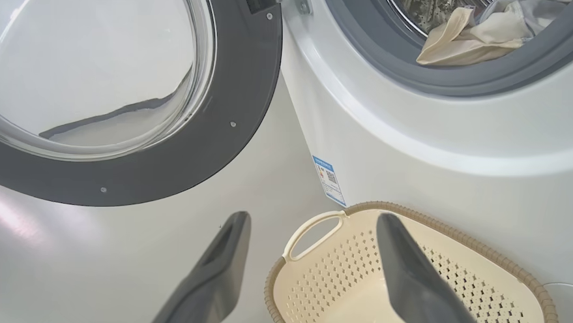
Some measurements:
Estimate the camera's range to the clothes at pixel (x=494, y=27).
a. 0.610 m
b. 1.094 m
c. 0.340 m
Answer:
c.
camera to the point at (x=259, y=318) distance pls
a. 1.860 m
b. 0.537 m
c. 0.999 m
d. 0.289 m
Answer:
b.
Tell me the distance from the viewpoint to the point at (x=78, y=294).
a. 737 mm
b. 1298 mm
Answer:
a.
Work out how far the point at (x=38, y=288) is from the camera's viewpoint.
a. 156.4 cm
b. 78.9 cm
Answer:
b.
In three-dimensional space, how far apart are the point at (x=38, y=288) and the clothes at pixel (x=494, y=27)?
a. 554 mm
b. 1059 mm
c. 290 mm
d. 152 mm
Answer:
b.
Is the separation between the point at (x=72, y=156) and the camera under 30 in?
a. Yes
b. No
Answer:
a.
